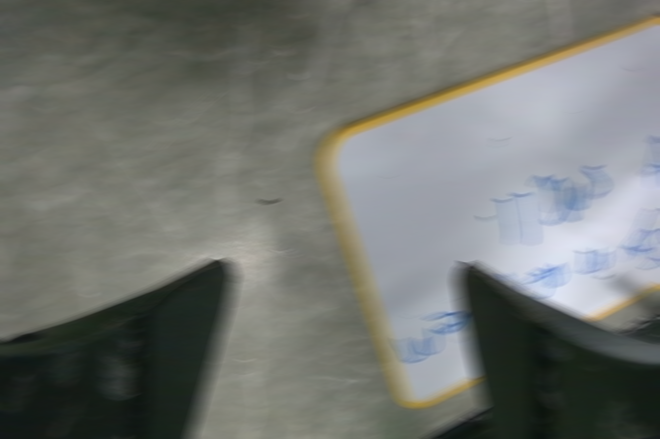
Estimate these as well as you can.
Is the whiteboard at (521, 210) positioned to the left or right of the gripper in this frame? Right.
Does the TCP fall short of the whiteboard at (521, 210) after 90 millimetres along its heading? Yes.
